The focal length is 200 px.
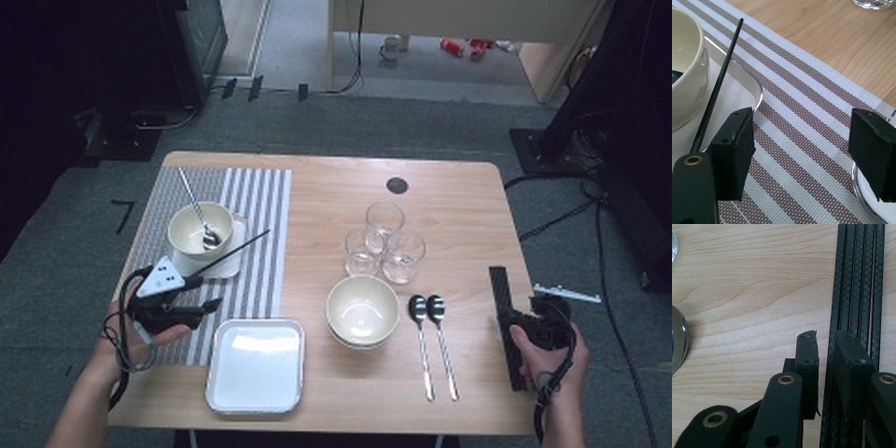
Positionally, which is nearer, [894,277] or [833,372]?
[833,372]

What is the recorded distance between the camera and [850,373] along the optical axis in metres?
0.071

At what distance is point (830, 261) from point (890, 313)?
5.8 centimetres

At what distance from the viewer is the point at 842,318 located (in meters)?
0.124

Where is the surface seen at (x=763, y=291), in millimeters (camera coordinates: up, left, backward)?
(34, 15, -156)

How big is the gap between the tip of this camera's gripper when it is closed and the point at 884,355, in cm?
3.6

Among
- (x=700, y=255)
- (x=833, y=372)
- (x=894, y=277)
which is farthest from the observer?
(x=700, y=255)

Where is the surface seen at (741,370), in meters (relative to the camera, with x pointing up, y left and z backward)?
(-0.023, 0.028, -0.141)

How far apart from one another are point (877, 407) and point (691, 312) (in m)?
0.159

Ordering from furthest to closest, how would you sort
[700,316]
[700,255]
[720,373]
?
[700,255]
[700,316]
[720,373]

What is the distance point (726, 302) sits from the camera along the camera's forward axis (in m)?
0.165

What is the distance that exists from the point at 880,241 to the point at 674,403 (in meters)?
0.181

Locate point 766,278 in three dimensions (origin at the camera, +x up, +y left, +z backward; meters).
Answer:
(0.044, 0.013, -0.159)

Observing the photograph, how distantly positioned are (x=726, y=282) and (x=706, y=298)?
21 millimetres

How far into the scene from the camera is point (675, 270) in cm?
19.9

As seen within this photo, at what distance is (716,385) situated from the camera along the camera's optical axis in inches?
5.66

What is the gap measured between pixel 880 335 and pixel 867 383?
2.05 inches

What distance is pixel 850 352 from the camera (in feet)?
0.255

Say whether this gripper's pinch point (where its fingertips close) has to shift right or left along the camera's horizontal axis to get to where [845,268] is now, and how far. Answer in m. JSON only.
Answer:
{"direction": "right", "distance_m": 0.020}

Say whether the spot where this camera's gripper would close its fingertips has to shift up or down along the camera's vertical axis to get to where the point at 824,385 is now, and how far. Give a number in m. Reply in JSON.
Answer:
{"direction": "down", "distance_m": 0.018}

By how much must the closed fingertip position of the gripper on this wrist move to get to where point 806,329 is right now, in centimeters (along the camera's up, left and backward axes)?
(1.0, 0.8, -2.3)

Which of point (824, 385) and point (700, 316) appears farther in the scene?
point (700, 316)

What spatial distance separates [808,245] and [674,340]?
0.119 meters

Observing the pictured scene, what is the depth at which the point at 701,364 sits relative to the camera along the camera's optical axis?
0.504 ft

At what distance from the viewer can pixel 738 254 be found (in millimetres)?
179

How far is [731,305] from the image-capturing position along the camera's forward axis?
6.39 inches

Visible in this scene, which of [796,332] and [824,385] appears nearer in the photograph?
[824,385]
